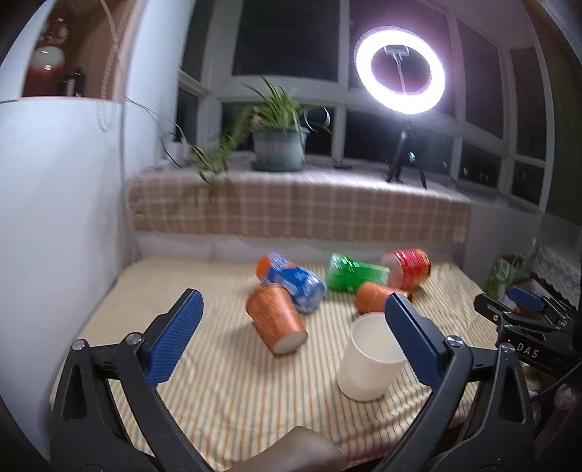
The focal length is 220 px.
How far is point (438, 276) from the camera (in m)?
0.458
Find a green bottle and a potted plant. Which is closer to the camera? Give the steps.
Green bottle: pixel (346, 274), depth ≈ 40.3 cm
Potted plant: pixel (273, 122), depth ≈ 51.4 cm
Comparison: 40.3 < 51.4
Closer: green bottle
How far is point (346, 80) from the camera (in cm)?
101.7
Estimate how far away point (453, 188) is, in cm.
127.3
